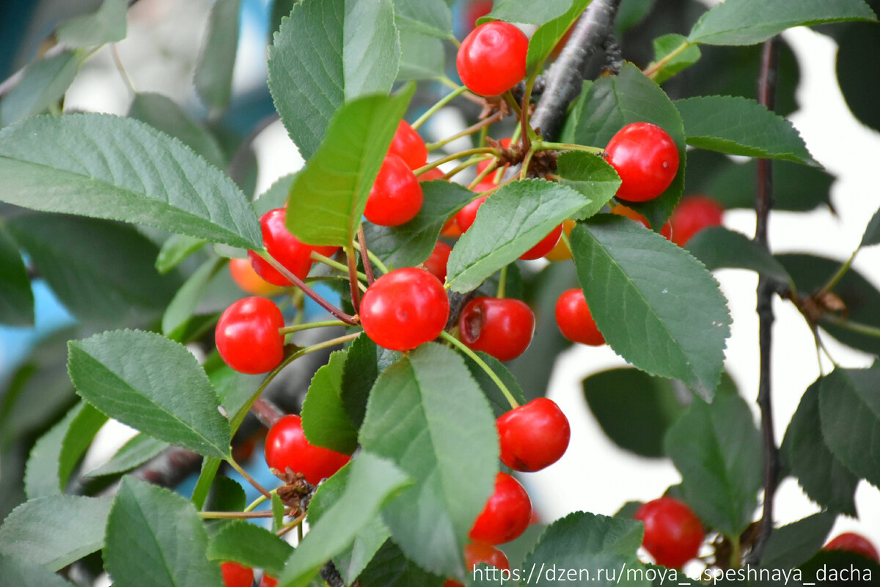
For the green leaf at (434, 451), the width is 25 millimeters.
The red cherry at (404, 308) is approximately 18 millimeters in width.
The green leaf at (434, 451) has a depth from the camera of 195 millimeters.
